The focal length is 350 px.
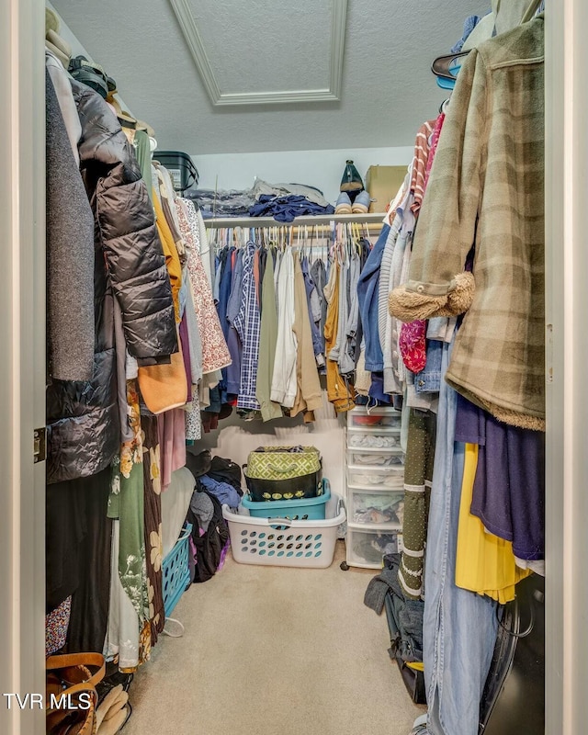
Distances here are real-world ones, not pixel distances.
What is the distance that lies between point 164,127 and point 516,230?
6.69ft

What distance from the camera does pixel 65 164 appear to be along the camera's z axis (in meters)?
0.68

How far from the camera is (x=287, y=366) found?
172 centimetres

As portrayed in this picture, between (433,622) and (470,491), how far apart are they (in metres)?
0.34

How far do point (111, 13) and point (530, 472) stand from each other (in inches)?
78.6

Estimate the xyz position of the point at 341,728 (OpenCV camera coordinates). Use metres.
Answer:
(0.14, 1.06, 1.04)

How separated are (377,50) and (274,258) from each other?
967mm

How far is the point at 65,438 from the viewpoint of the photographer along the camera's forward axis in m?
0.74

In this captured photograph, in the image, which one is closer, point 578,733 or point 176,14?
point 578,733

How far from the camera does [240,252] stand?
1880 millimetres

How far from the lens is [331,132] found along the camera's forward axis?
202 centimetres

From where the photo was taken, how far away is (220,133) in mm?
2018

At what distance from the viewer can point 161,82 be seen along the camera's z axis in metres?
1.64

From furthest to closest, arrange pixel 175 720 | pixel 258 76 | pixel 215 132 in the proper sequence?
pixel 215 132
pixel 258 76
pixel 175 720

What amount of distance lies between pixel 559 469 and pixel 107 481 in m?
1.02

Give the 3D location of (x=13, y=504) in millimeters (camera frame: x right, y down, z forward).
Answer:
(-415, 203, 521)

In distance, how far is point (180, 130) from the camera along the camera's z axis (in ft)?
6.53

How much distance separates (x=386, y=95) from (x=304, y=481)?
6.47ft

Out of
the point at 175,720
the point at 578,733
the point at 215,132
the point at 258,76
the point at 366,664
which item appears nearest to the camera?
the point at 578,733

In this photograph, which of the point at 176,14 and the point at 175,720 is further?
the point at 176,14

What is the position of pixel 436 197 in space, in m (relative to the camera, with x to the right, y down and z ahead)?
(0.27, -0.33, 0.68)

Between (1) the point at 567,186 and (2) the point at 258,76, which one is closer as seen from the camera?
(1) the point at 567,186

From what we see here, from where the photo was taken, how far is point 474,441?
696mm
